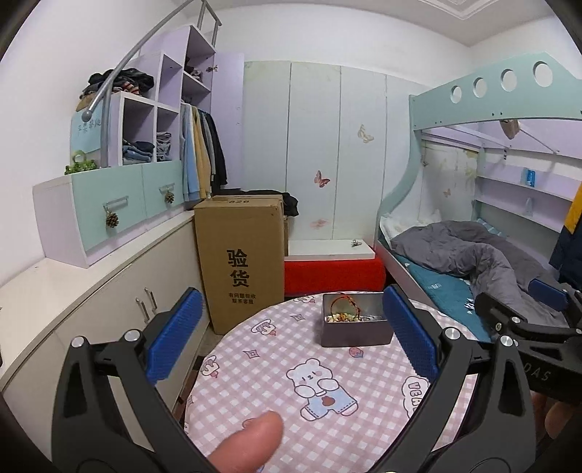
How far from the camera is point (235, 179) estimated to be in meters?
1.618

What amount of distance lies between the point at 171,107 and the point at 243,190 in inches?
35.17

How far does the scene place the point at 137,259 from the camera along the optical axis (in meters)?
0.620

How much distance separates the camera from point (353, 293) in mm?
445

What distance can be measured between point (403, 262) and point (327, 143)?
1.027m

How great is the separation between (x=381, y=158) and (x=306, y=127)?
645mm

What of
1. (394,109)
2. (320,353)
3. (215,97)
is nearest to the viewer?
(320,353)

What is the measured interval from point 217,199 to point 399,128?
150.0 cm

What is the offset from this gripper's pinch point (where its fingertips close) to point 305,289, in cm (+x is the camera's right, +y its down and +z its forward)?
(8.7, 43.0, 142.9)

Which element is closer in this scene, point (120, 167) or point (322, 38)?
point (120, 167)

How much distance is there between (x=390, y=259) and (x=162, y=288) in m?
1.435

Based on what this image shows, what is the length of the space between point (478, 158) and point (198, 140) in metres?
2.448

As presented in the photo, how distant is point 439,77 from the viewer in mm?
1433

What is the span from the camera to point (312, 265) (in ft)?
4.939

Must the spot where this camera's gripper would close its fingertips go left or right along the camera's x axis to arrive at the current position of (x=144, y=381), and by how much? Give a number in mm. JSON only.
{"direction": "left", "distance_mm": 43}

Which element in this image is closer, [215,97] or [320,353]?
[320,353]

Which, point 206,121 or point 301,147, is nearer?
point 206,121

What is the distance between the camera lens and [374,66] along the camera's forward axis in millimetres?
1443

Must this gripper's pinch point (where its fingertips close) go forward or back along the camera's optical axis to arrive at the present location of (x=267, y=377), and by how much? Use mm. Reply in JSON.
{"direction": "forward", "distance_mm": 178}

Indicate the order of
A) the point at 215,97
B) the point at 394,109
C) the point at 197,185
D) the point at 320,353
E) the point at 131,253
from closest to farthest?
the point at 320,353, the point at 131,253, the point at 197,185, the point at 215,97, the point at 394,109

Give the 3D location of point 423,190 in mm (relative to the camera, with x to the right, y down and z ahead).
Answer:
(1145, -296, 1719)

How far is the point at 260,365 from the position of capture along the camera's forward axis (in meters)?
0.334

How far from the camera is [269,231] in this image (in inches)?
41.98

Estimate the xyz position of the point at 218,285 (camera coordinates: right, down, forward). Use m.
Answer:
(-0.408, 0.335, 1.156)

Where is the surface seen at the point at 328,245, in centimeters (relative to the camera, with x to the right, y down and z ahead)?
(27.7, 15.7, 172.4)

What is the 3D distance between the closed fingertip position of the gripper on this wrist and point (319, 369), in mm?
296

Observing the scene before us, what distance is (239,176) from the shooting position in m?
1.619
